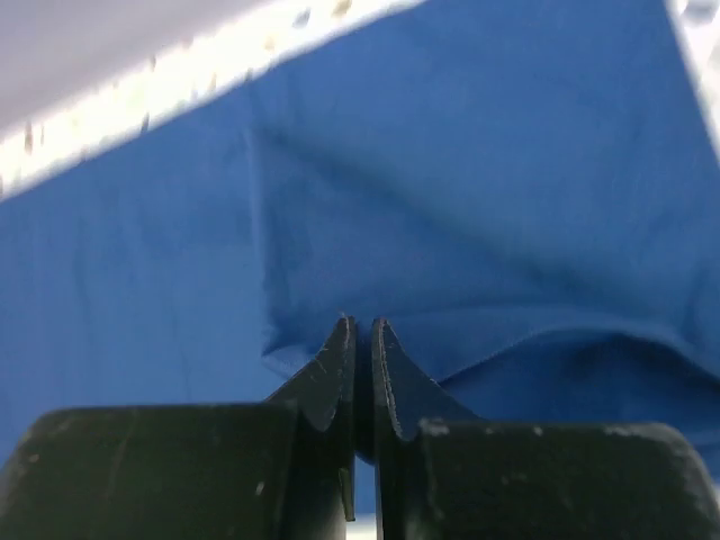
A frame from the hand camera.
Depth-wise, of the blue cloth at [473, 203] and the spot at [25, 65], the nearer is the blue cloth at [473, 203].
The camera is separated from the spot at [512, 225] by 11 in.
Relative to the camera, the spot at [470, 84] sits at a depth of 11 in.
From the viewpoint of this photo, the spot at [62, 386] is 15 in away.
